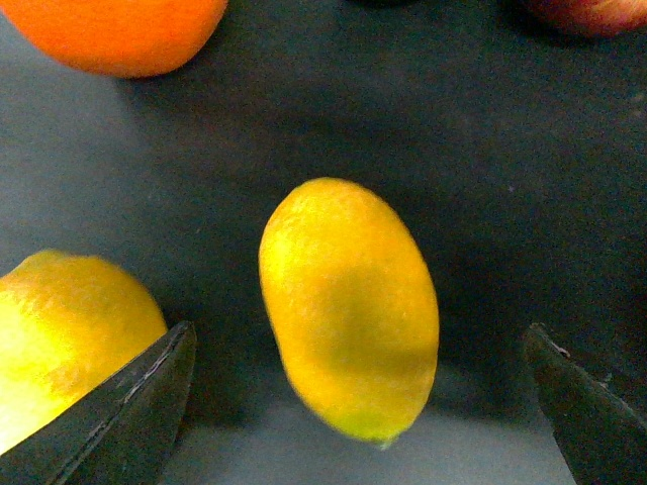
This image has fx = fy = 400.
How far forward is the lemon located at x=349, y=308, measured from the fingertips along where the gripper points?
approx. 1.2 cm
